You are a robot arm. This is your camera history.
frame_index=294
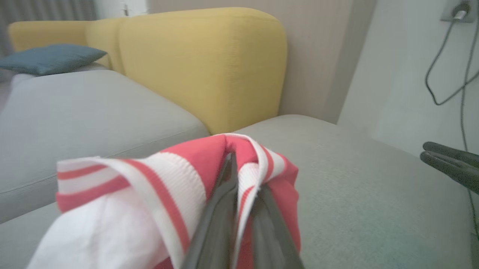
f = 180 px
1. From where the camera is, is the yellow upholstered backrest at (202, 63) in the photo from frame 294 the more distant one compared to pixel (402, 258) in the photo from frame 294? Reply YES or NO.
YES
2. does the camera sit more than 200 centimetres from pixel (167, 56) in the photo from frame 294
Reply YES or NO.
NO
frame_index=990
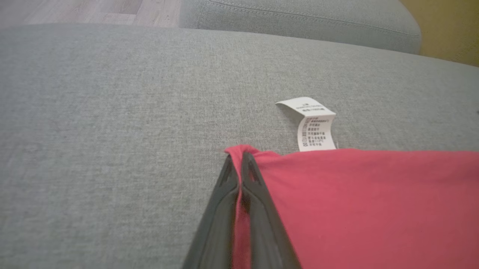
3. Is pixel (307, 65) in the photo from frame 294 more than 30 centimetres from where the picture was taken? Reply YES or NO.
YES
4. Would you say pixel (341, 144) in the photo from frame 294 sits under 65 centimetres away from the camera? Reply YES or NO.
YES
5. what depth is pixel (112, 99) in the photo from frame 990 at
~11.9 centimetres
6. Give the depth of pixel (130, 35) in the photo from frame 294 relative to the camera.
~100.4 centimetres
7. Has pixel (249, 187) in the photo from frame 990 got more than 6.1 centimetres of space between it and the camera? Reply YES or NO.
YES
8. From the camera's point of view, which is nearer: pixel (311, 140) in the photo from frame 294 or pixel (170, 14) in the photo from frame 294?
Pixel (311, 140) in the photo from frame 294
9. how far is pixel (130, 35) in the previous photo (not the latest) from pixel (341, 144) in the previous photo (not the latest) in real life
~119.6 centimetres
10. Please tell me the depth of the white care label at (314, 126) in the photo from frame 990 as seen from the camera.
~12.2 centimetres
